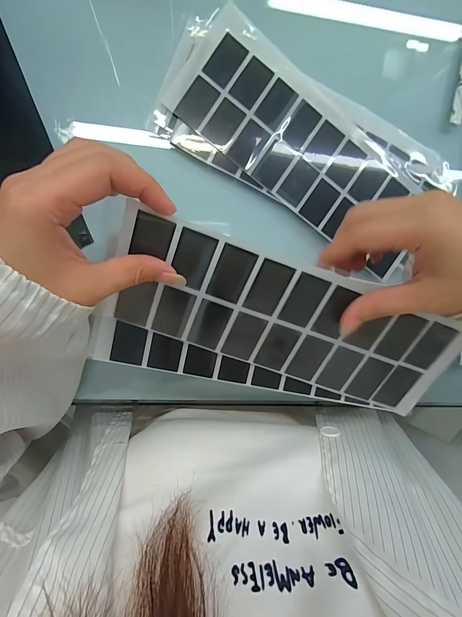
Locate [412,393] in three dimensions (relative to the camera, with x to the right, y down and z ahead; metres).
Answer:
(0.159, 0.074, 0.261)

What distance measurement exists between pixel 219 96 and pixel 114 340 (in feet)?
0.764

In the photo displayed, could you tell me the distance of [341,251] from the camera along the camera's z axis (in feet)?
0.685

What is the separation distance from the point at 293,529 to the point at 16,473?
29.4cm

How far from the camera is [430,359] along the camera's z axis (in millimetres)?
247

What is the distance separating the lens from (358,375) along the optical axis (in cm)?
25.5

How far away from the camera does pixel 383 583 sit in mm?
158

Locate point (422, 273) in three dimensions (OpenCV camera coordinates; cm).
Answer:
(12.1, -2.2, 19.0)

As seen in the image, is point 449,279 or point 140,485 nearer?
point 449,279

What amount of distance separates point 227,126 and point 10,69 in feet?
0.617

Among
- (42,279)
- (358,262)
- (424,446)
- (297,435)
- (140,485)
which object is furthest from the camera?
(424,446)

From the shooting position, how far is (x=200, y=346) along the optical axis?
23.9cm

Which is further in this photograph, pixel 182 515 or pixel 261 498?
pixel 261 498

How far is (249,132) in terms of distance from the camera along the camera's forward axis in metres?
0.279

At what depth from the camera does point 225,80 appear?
0.890 feet

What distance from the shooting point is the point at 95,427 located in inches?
11.32

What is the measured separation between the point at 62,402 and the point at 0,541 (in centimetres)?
9.5

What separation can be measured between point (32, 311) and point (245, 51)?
0.284 metres

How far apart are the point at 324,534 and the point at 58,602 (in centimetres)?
15.2

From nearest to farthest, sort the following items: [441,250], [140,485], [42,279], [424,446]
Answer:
[42,279], [441,250], [140,485], [424,446]

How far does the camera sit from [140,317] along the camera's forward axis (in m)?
0.227

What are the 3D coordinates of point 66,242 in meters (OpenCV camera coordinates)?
(-0.086, -0.034, 0.155)
